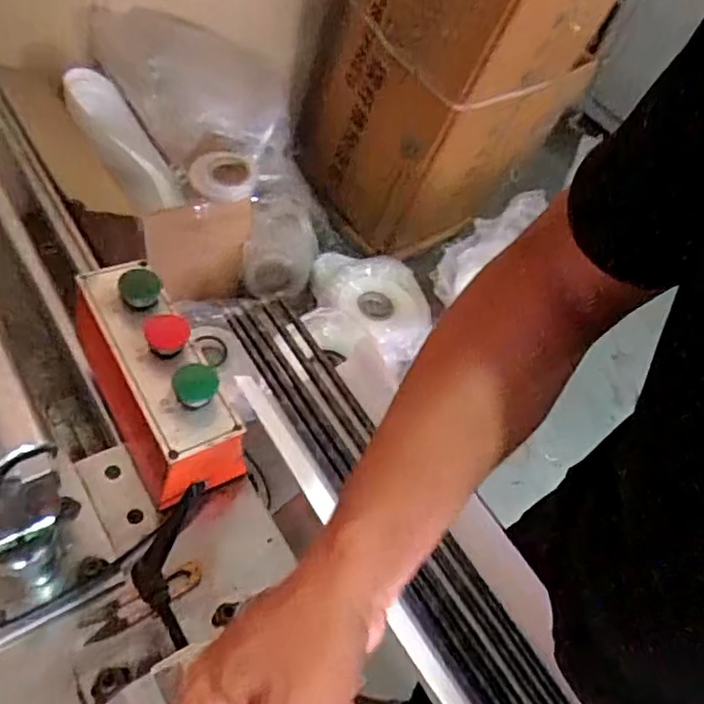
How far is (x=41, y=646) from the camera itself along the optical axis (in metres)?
0.526

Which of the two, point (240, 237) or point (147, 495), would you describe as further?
point (240, 237)

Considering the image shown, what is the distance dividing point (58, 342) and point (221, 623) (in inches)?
17.39

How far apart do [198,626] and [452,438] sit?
0.309 meters

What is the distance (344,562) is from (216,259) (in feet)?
4.743

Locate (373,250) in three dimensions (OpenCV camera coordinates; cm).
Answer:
(6.9, -32.2, 209.8)

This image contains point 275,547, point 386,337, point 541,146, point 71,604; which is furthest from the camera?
point 541,146

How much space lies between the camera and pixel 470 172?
205.1 centimetres

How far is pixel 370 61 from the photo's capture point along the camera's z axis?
5.916 ft

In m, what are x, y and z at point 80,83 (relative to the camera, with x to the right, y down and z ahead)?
(-0.633, -0.625, 1.539)

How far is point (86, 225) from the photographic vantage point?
1.356 m

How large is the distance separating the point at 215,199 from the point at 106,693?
48.48 inches

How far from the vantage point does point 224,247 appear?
5.480ft

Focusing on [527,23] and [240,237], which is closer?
[527,23]

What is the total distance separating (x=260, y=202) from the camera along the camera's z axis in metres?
1.720

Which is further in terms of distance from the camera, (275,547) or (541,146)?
(541,146)

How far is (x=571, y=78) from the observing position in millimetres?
2161

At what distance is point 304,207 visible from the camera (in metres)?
1.852

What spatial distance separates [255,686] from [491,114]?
71.77 inches

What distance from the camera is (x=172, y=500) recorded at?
23.56 inches

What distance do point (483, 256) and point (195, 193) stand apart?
745 mm

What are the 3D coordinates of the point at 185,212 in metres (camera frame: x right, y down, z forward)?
(-0.379, -0.317, 1.497)

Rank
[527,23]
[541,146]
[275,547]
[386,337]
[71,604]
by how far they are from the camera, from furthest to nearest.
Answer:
[541,146], [386,337], [527,23], [275,547], [71,604]
